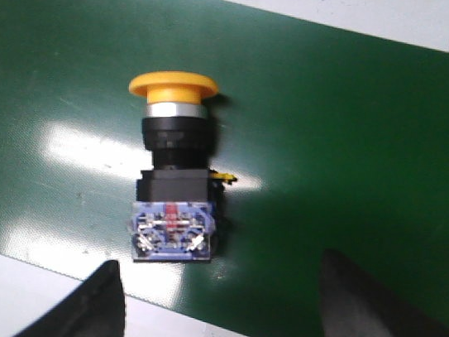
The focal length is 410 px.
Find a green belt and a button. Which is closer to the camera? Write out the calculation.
Green belt: pixel (351, 151), depth ≈ 18.8 cm
Button: pixel (173, 185), depth ≈ 15.8 cm
Compare the depths: 15.8 < 18.8
Closer to the camera: button
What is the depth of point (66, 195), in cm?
19.9
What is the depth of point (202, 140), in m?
0.17
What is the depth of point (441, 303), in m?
0.18
